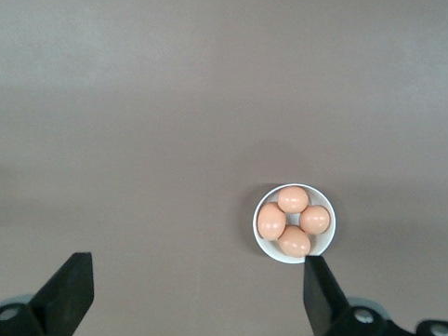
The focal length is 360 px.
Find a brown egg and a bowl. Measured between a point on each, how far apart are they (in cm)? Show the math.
Brown egg: at (271, 218), depth ~ 51.8 cm
Bowl: at (321, 241), depth ~ 53.0 cm
Difference across the image ~ 8.3 cm
Depth difference = 53.0 - 51.8 = 1.2 cm
Distance = sqrt(difference across the image**2 + depth difference**2) = sqrt(8.3**2 + 1.2**2) = 8.4 cm
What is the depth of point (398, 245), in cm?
56.5
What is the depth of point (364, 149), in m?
0.554
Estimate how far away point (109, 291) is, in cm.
58.7
